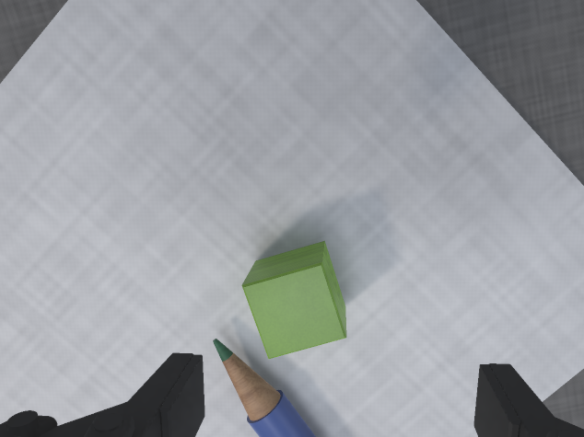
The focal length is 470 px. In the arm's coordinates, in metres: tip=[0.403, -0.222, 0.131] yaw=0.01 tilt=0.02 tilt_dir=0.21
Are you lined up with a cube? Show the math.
Cube: at (296, 300)
Going straight down, the gripper lands at: (339, 269)
Offset right in the picture ≈ -0.015 m
Offset up in the picture ≈ -0.002 m
Picture right, in the arm's axes = (cos(yaw), sin(yaw)) = (cos(0.01), sin(0.01)) = (1.000, 0.010)
Picture up, in the arm's axes = (-sin(yaw), cos(yaw)) = (-0.010, 1.000)
Move = offset right * picture right + offset up * picture up = -0.015 * (1.000, 0.010) + (-0.002) * (-0.010, 1.000) = (-0.015, -0.002) m
Target = tip + move = (0.403, -0.222) + (-0.015, -0.002) = (0.388, -0.224) m
Distance to move = sqrt((-0.015)^2 + (-0.002)^2) = 0.015 m
Lined up (within 0.02 m)? 0.015 < 0.02, so yes
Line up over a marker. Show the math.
Marker: at (262, 400)
Going straight down, the gripper lands at: (339, 269)
Offset right in the picture ≈ -0.031 m
Offset up in the picture ≈ -0.053 m
Picture right, in the arm's axes = (cos(yaw), sin(yaw)) = (cos(0.01), sin(0.01)) = (1.000, 0.010)
Picture up, in the arm's axes = (-sin(yaw), cos(yaw)) = (-0.010, 1.000)
Move = offset right * picture right + offset up * picture up = -0.031 * (1.000, 0.010) + (-0.053) * (-0.010, 1.000) = (-0.030, -0.053) m
Target = tip + move = (0.403, -0.222) + (-0.030, -0.053) = (0.373, -0.275) m
Distance to move = sqrt((-0.030)^2 + (-0.053)^2) = 0.061 m
Lined up already (within 0.02 m)? 0.061 >= 0.02, so no
